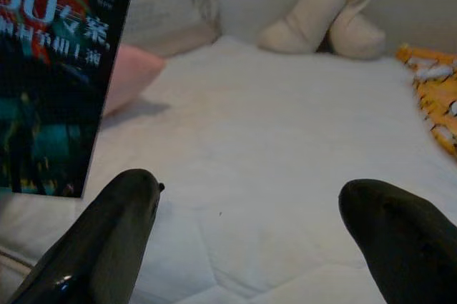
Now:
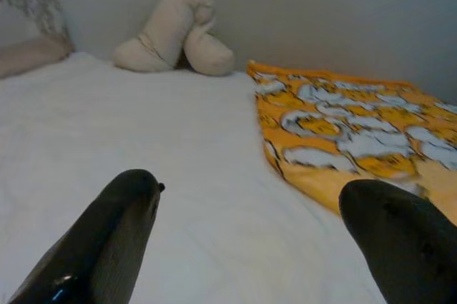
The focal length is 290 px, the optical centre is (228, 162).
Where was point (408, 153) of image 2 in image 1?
out of view
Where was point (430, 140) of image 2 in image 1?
out of view
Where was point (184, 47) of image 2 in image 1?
[330, 30]
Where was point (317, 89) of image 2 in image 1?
out of view
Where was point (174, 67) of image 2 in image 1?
[316, 50]
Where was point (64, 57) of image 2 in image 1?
[214, 40]
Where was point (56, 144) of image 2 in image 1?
[223, 110]
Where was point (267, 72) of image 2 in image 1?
[425, 56]
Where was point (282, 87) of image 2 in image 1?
[449, 72]
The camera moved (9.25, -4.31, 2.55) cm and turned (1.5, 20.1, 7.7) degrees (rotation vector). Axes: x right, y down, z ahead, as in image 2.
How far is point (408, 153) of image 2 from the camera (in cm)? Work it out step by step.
In image 1: out of view, so can't triangulate
Depth by eye ≈ 63.9 cm
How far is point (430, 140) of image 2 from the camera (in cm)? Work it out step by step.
In image 1: out of view, so can't triangulate
Depth by eye ≈ 72.1 cm
